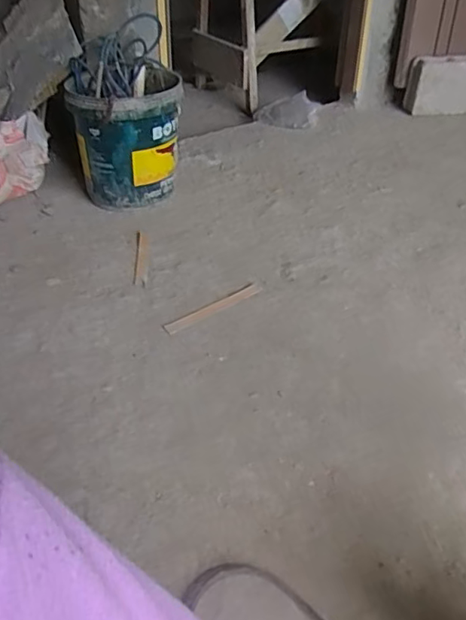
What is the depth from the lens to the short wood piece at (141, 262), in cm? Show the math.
Opposite edges: (141, 232), (138, 286)
Physical size parallel to the image plane ≈ 12.9 cm
Size in the image = √((141 - 138)² + (286 - 232)²) = 54 px
Focal length ≈ 560 px
Depth = focal length · physical size / size in the image = 560 · 12.9 / 54 = 133.8 cm
